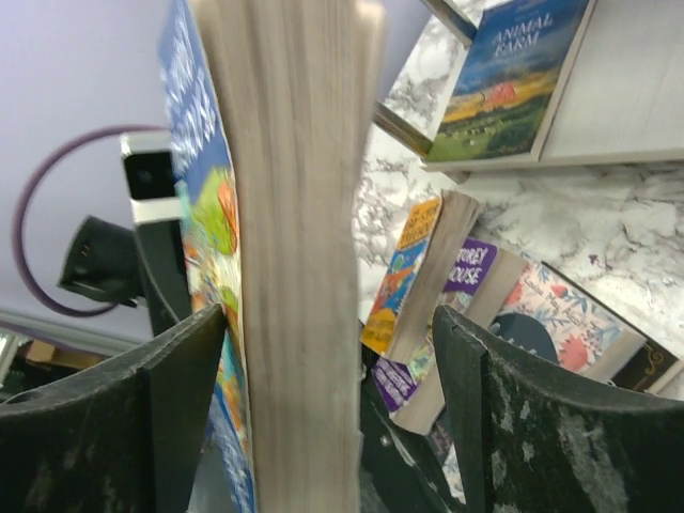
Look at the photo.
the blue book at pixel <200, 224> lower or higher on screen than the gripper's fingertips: higher
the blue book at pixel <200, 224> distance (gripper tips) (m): 0.069
